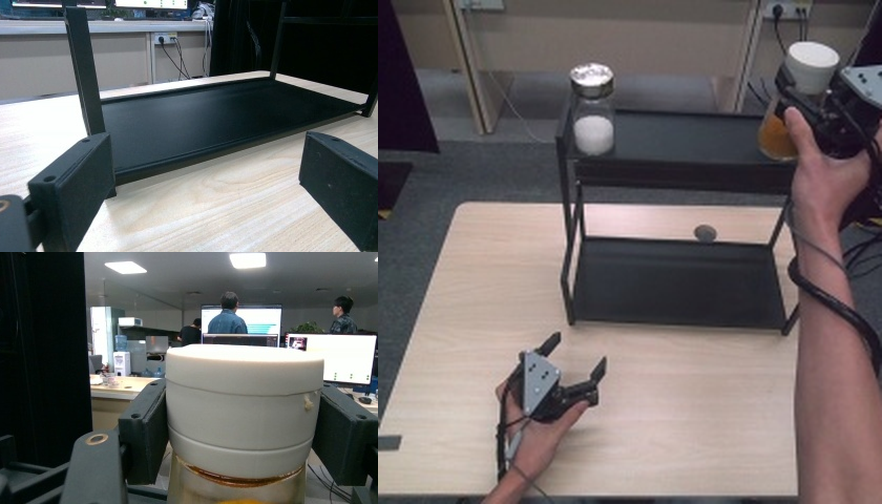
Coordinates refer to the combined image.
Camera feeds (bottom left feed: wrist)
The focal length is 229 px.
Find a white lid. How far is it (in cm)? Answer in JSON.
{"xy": [245, 404], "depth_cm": 6.1}
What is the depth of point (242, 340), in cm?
188.9
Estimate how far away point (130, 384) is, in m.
1.81
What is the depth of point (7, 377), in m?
1.19
